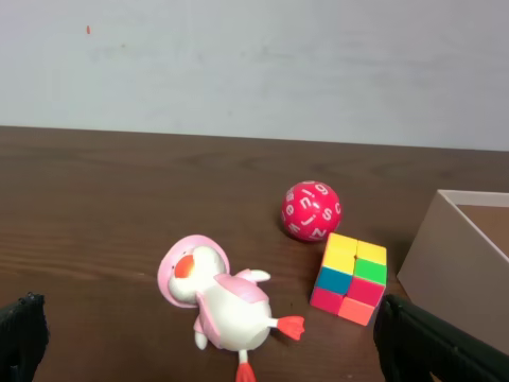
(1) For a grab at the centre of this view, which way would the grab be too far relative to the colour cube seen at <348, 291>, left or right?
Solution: left
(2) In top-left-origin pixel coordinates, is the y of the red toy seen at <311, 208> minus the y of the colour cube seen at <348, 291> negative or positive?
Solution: negative
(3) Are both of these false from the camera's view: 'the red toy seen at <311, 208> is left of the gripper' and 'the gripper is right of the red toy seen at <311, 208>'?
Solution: yes
